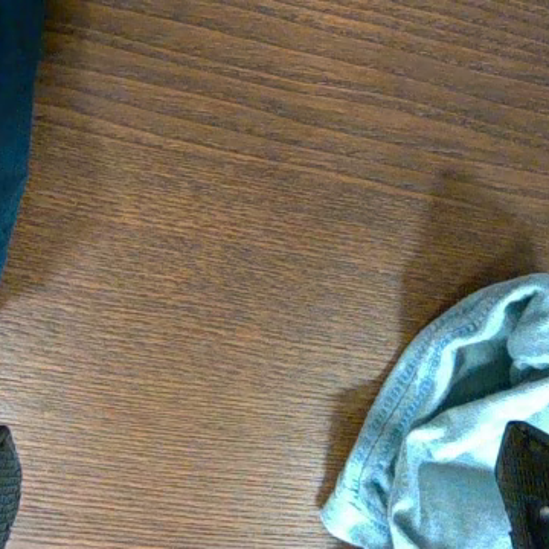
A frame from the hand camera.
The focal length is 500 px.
**Looking down the gripper's axis, how far ahead of the tips is the cloth @ (520, 357)? Answer in inches.**
approx. 2.0 inches

**I need to line up with the cloth @ (520, 357). How far sideways? Answer in inches.**
right by 3.0 inches

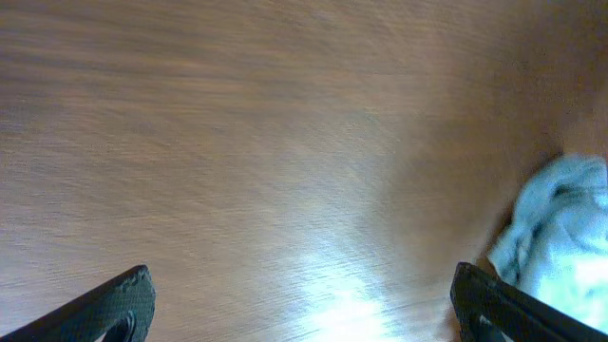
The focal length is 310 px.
**Looking down the gripper's axis, how far ahead of the tips is the grey cloth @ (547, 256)? Answer in inches.**
approx. 4.1 inches

**I need to line up with the grey cloth. How far sideways? Answer in inches.**
right by 7.1 inches

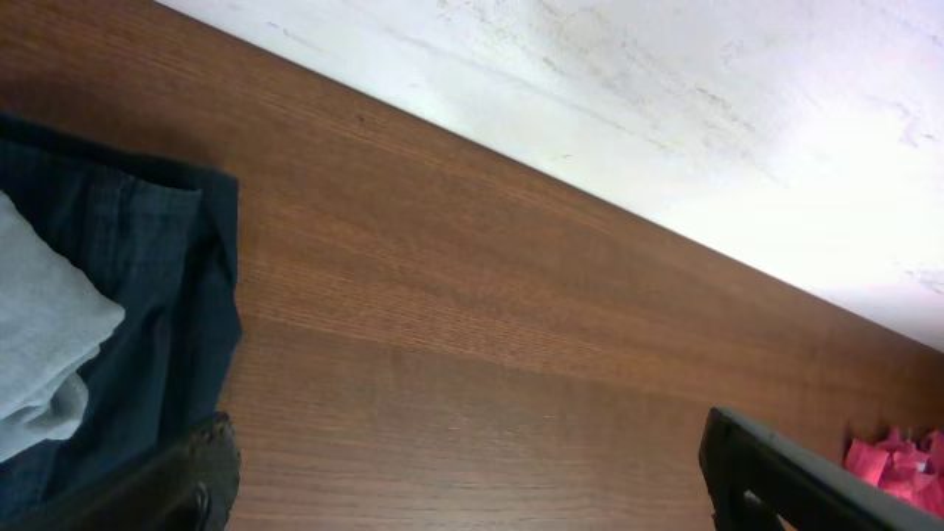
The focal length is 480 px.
**Looking down the gripper's axis, how far ahead of the tips is the grey cloth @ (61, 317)? Answer in inches.**
approx. 2.5 inches

**I need to line up with the grey cloth. How far sideways? Answer in inches.**
left by 5.5 inches

